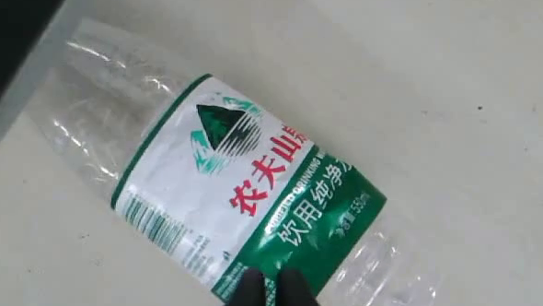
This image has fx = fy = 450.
TCP lateral offset to the bottle = Left: 1.7 centimetres
the bottle distance from lens = 17.3 centimetres
Vertical direction from the gripper axis to the bottle in wrist view = Up
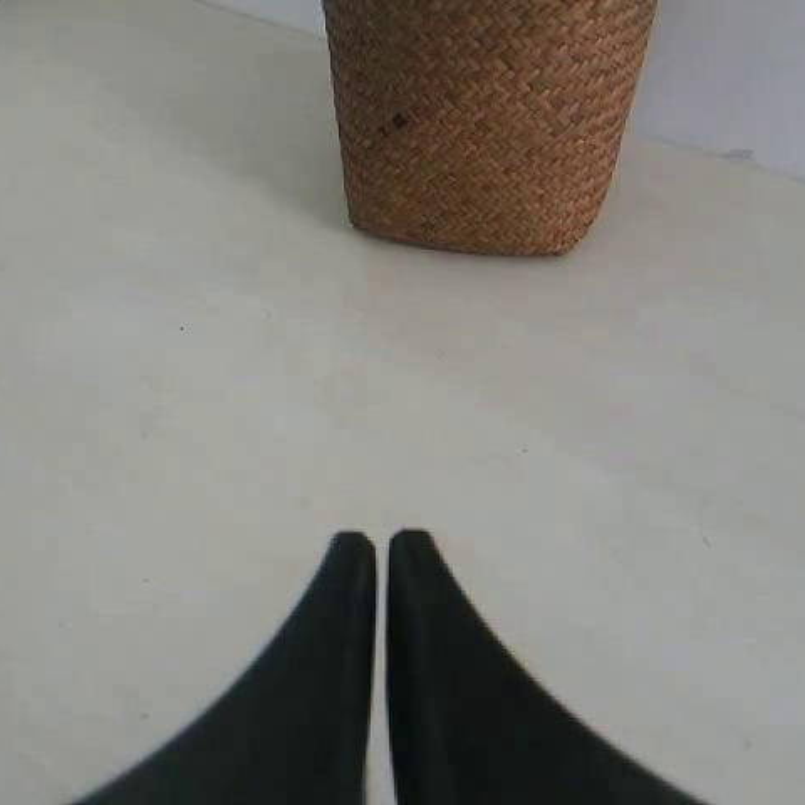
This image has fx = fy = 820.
TCP lateral offset to the wicker basket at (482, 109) = Right: 6.0 centimetres
the wicker basket distance from lens = 49.4 centimetres
Vertical direction from the gripper axis to the wicker basket in wrist view = Up
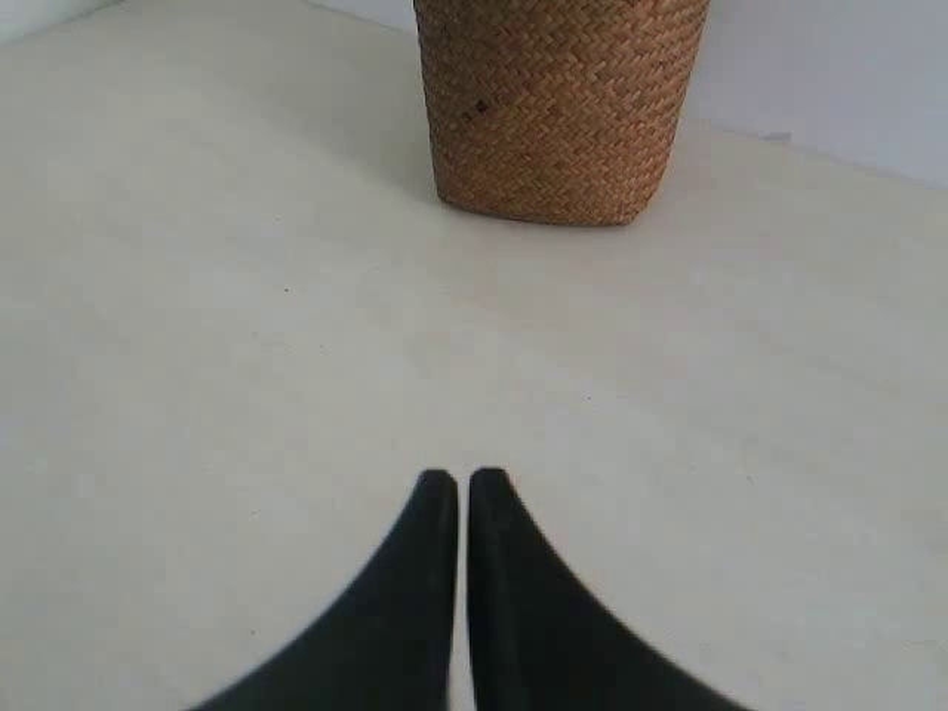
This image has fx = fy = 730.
TCP lateral offset to the wicker basket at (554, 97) = Right: 6.1 centimetres
the wicker basket distance from lens = 49.4 centimetres
Vertical direction from the gripper axis to the wicker basket in wrist view = Up
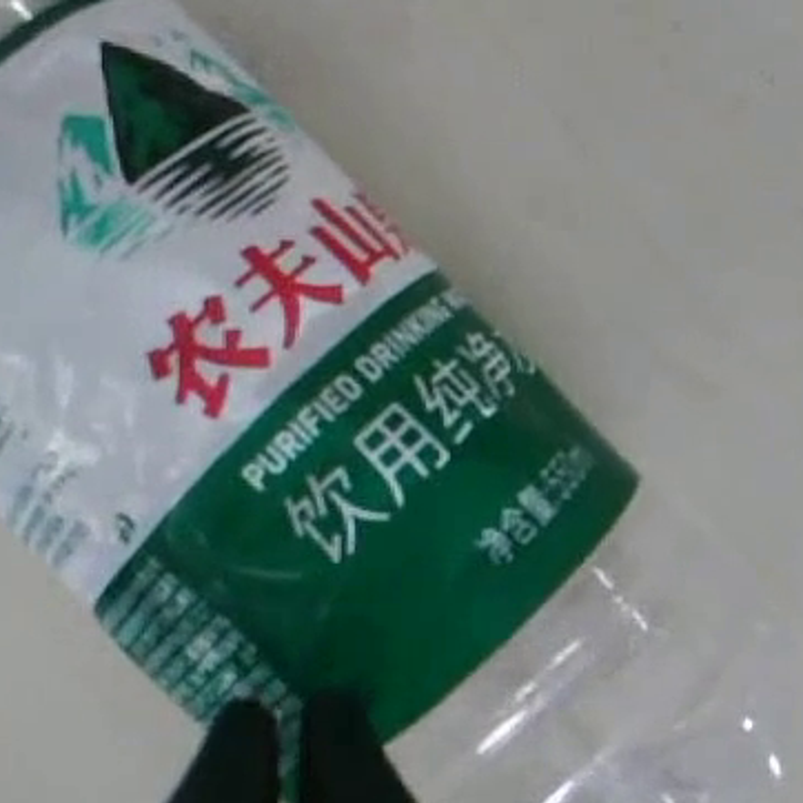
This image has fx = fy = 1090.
TCP lateral offset to the bottle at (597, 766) = Right: 5.2 centimetres
the bottle distance from lens = 18.3 centimetres
